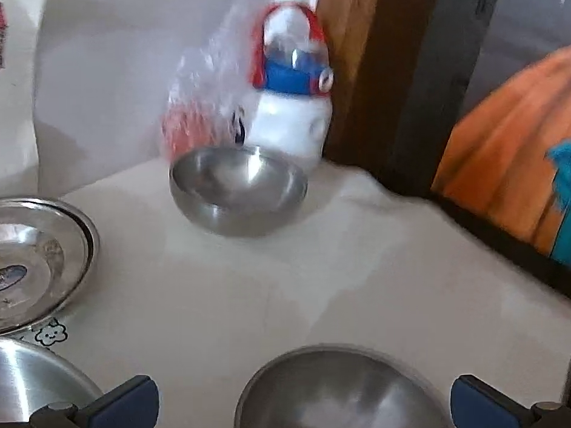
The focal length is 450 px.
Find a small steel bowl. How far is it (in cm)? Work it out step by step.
Pixel: (230, 190)
Endpoints: (171, 191), (306, 191)
Apparent size = 306 − 171 = 135 px
Physical size ≈ 12.2 cm
Depth = focal length × physical size / apparent size = 450 × 12.2 / 135 = 40.7 cm
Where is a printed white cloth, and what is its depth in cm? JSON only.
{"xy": [186, 308], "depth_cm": 34.2}
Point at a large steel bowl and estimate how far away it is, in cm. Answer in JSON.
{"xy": [8, 379], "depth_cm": 20.0}
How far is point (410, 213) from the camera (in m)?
0.518
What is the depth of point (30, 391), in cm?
20.4
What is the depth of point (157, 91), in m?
0.462
